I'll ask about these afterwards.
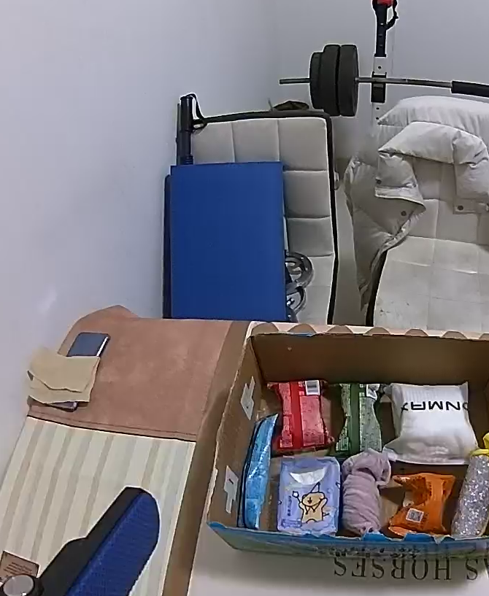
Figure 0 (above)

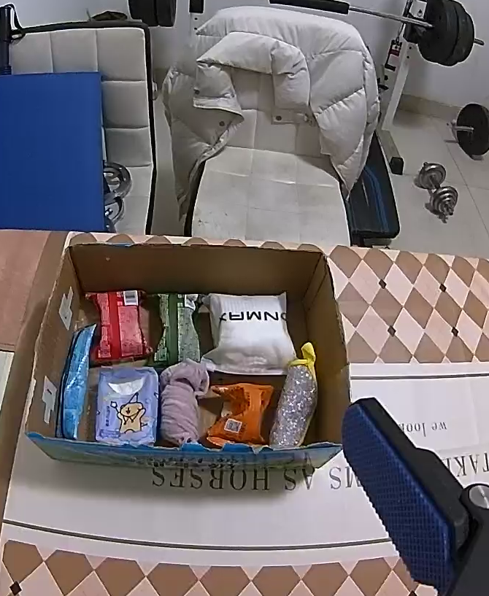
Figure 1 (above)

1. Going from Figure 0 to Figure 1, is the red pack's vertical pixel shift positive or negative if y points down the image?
negative
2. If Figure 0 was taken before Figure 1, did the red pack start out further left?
no
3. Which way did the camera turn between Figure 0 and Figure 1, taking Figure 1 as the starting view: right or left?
left
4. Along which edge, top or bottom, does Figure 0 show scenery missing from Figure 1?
top
